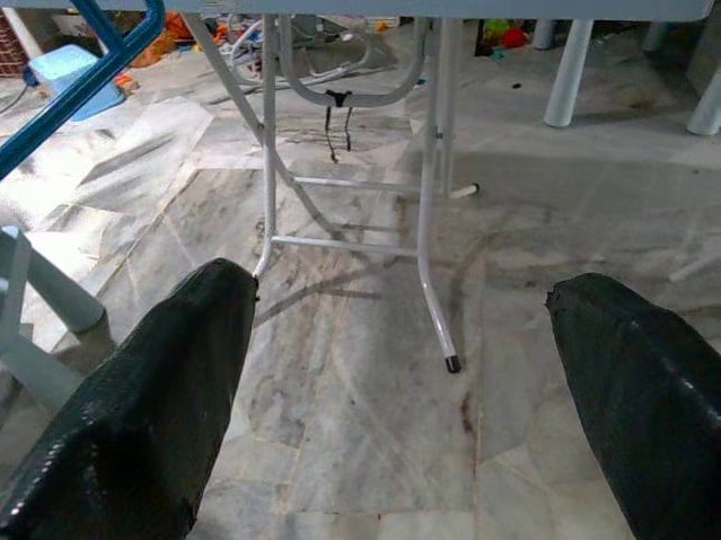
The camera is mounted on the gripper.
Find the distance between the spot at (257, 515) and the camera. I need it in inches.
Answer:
From the viewpoint of this photo, the spot at (257, 515) is 28.9 in away.
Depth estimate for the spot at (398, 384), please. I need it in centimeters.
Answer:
The range from the camera to the spot at (398, 384) is 85.4 cm.
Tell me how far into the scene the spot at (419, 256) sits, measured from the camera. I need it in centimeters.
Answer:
The distance from the camera to the spot at (419, 256) is 88.9 cm.
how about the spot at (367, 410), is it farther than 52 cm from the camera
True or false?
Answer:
true
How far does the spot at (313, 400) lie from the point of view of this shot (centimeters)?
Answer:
The camera sees the spot at (313, 400) at a depth of 84.7 cm.
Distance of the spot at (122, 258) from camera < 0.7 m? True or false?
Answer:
false
